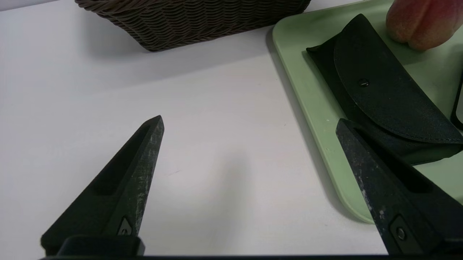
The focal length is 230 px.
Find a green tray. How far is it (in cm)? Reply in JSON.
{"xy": [302, 31], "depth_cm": 31.1}
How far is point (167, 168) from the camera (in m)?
0.24
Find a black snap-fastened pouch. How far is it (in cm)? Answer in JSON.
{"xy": [383, 100], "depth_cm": 22.1}
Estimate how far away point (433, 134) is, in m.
0.20
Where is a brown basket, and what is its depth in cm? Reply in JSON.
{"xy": [168, 24], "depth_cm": 26.7}
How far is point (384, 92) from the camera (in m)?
0.22
